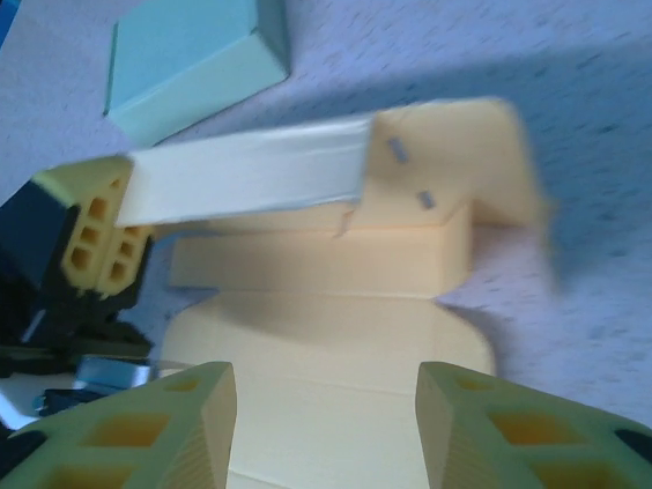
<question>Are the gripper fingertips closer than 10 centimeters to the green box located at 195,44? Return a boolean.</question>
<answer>false</answer>
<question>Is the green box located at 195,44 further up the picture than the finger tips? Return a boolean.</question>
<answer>true</answer>
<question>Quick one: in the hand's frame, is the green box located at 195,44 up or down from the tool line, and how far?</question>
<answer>up: 4.0 centimeters</answer>
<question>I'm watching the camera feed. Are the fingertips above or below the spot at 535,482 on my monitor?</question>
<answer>above</answer>
